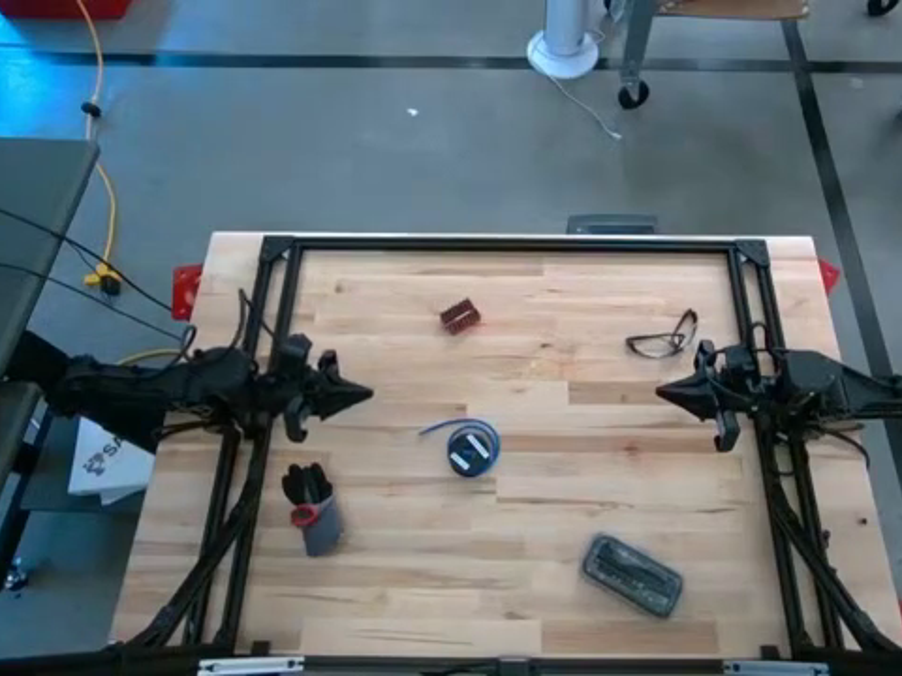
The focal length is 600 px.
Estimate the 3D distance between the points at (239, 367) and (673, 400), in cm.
61.1
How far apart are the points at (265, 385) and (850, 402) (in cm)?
83.0
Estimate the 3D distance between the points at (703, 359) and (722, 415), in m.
0.137
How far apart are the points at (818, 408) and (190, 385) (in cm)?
88.9
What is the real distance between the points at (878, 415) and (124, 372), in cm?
114.1
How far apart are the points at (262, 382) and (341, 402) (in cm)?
11.5
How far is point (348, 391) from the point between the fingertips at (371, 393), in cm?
3.3
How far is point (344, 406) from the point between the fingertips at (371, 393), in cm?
4.2
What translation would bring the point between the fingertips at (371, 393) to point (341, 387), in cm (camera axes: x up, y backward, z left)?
0.9, 0.9, 4.1
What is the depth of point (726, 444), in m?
0.819
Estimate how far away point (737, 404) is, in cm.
86.1
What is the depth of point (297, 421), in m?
0.787
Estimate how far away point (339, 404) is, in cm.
86.7
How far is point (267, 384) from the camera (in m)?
0.845
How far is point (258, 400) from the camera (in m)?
0.852
